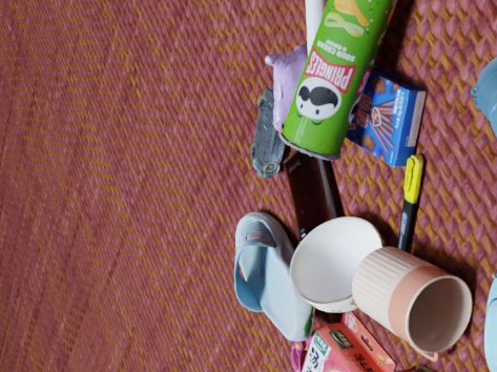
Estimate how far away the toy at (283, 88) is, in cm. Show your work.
Edges: (269, 54), (280, 133)
Actual size ≈ 9.5 cm
Size in pixels = sqrt((280 - 269)^2 + (133 - 54)^2) = 80 px
Focal length ≈ 960 px
Depth = focal length * actual size / size in pixels = 960 * 9.5 / 80 = 114.0 cm
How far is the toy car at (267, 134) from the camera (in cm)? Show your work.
Edges: (272, 90), (259, 176)
Actual size ≈ 11.1 cm
Size in pixels = sqrt((272 - 259)^2 + (176 - 90)^2) = 87 px
Depth = focal length * actual size / size in pixels = 960 * 11.1 / 87 = 122.5 cm
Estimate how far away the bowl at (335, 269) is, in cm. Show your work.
Edges: (356, 216), (318, 310)
Actual size ≈ 11.4 cm
Size in pixels = sqrt((356 - 318)^2 + (310 - 216)^2) = 101 px
Depth = focal length * actual size / size in pixels = 960 * 11.4 / 101 = 108.4 cm
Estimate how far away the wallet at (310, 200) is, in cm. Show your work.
Edges: (296, 151), (314, 227)
Actual size ≈ 9.7 cm
Size in pixels = sqrt((314 - 296)^2 + (227 - 151)^2) = 78 px
Depth = focal length * actual size / size in pixels = 960 * 9.7 / 78 = 119.4 cm
